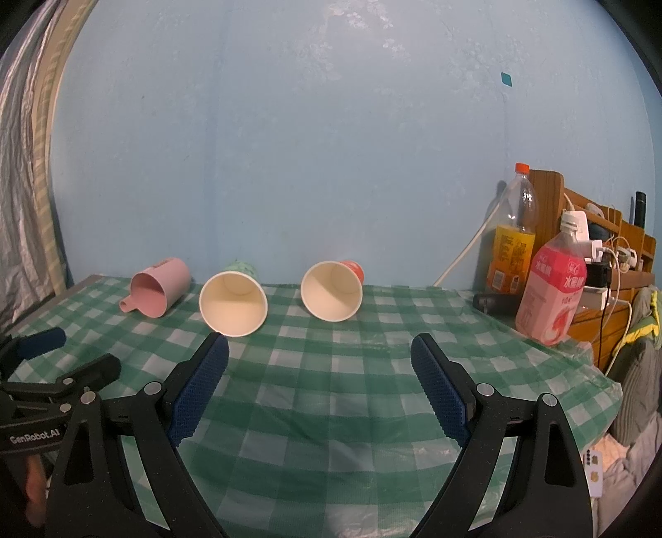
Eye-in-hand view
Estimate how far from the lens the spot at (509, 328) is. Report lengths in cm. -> Somewhere near 31.0 cm.
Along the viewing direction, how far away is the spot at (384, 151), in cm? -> Estimated at 38.4 cm.
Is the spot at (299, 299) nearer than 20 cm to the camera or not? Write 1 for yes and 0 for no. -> 0
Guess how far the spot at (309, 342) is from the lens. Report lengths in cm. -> Roughly 30.5 cm.
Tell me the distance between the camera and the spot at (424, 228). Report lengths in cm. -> That's 42.8 cm.
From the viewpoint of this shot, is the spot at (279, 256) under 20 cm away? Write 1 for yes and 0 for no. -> 0
